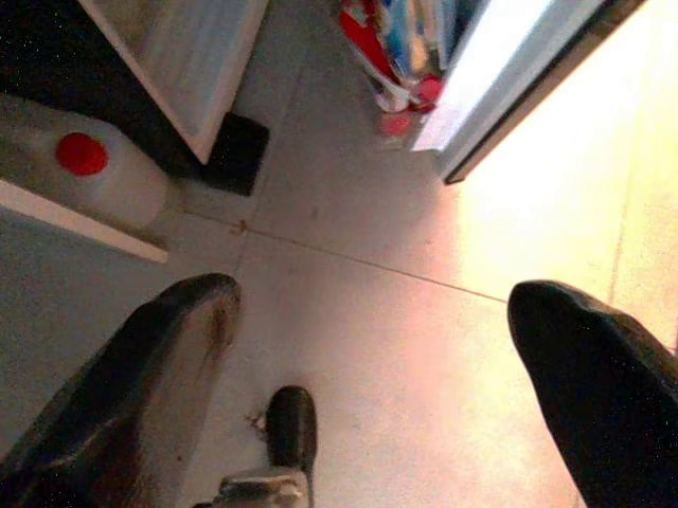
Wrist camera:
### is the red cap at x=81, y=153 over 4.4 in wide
no

